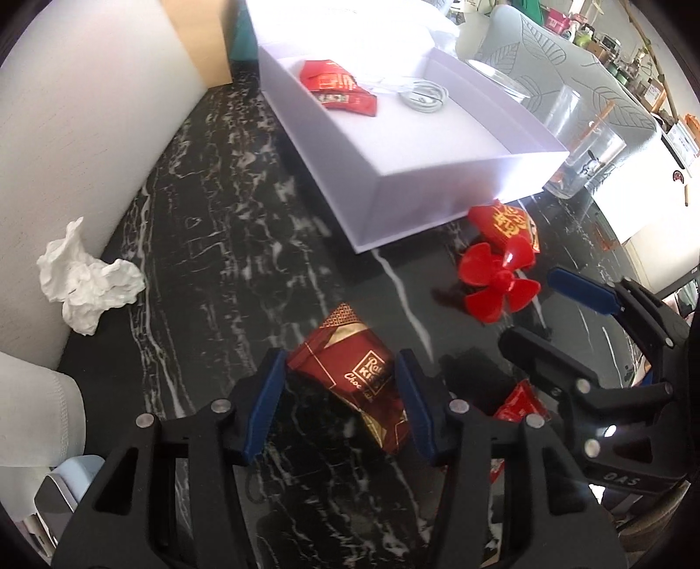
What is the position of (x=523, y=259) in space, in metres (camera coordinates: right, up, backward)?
(0.104, 0.013, -0.127)

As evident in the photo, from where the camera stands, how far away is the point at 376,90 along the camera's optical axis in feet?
0.79

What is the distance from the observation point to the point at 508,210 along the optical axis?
139mm

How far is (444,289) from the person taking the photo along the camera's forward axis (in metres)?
0.15

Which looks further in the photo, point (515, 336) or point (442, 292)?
point (442, 292)

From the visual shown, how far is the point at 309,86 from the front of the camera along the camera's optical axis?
0.20 metres

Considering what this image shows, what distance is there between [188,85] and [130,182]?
13.9cm

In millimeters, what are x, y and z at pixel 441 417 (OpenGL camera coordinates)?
(31, -42, -71)

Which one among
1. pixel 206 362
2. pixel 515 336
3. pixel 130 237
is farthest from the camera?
pixel 130 237

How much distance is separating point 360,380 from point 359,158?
0.10m

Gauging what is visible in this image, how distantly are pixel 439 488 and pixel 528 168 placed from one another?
0.726 ft

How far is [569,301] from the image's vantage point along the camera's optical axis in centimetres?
16.1

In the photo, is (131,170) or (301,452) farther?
(131,170)

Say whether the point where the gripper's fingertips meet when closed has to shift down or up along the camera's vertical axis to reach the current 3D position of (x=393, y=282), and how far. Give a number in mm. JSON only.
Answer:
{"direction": "up", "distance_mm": 34}

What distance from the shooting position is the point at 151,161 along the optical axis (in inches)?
6.69

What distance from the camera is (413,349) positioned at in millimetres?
137

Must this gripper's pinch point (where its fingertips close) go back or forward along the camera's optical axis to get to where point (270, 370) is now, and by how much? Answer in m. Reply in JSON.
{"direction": "back", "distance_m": 0.032}

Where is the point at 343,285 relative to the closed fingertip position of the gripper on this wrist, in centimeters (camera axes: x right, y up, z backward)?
(0.2, 3.3, -1.7)

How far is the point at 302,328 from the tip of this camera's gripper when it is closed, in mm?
23

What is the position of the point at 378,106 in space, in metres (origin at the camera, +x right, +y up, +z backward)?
(0.038, 0.175, -0.226)

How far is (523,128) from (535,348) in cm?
23.8

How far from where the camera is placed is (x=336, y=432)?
0.379ft

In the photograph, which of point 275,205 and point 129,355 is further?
point 275,205

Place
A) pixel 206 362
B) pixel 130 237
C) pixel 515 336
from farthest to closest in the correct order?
pixel 130 237 > pixel 206 362 > pixel 515 336

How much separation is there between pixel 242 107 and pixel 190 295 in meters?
0.20

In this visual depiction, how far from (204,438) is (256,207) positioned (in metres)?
0.14

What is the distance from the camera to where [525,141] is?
202 mm
